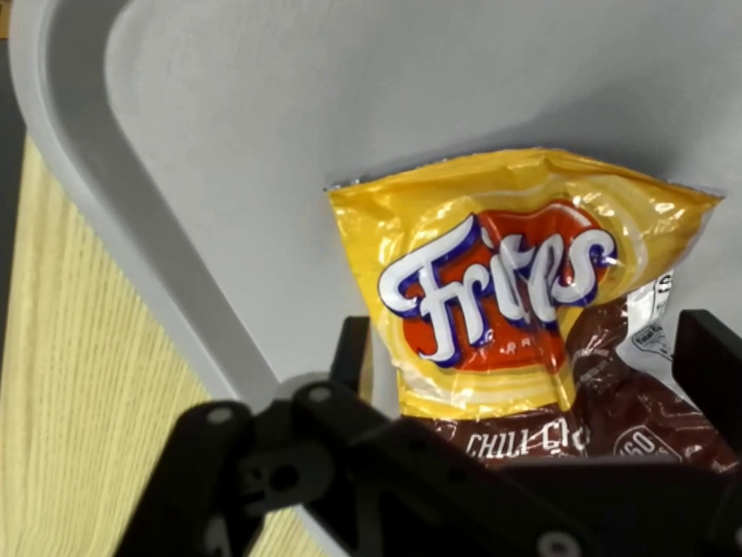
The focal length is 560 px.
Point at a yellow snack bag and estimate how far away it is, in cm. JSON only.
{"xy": [503, 238], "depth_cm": 16.6}
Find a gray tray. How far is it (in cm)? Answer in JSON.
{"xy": [208, 107], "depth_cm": 18.4}
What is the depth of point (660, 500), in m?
0.084
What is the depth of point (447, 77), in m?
0.173
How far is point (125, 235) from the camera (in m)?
0.192
